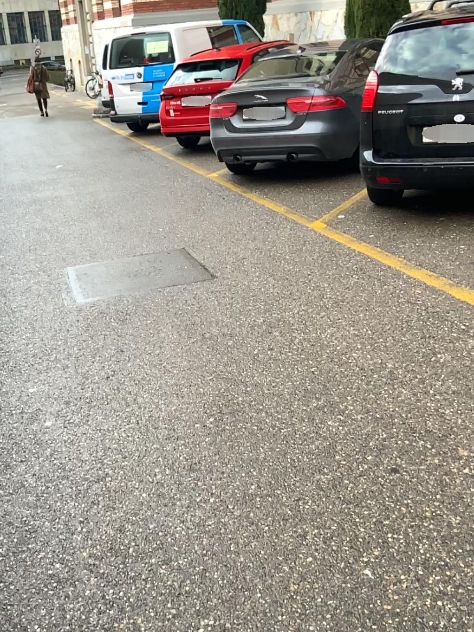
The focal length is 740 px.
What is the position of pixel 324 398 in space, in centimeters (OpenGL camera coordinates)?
(40, -38, -338)

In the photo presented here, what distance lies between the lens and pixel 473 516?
8.11ft

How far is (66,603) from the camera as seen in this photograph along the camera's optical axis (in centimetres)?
221

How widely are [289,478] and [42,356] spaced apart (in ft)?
6.21

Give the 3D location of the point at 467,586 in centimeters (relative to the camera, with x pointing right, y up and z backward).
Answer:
(67, -78, -215)

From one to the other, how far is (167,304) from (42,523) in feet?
7.51

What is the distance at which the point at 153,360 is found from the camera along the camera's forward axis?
12.9 feet

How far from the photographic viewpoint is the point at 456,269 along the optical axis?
16.0ft

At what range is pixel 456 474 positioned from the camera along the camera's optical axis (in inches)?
107

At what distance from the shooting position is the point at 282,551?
2.37 meters

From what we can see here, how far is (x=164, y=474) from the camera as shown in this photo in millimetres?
2860

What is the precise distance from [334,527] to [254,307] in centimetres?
221

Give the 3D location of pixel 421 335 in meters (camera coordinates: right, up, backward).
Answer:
(0.97, -0.11, -3.94)

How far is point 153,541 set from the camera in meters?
2.48

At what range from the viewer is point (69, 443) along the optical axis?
3149 millimetres

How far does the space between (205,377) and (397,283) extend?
5.34 ft
